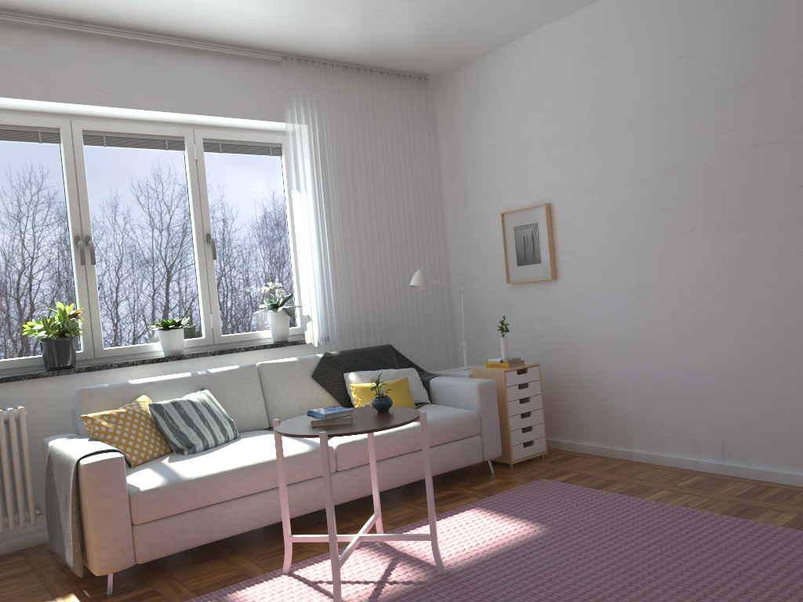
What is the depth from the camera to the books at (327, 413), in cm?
292.3
